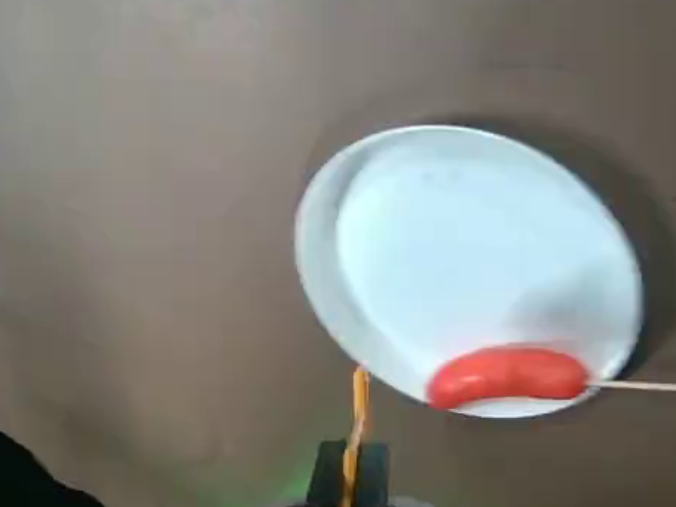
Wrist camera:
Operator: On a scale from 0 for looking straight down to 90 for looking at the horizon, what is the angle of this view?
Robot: 43 deg
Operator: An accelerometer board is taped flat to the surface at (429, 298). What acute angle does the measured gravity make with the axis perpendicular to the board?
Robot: 2 deg
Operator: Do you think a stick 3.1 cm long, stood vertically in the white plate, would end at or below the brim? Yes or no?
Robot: no
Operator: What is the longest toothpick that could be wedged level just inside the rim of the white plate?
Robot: 17.3 cm
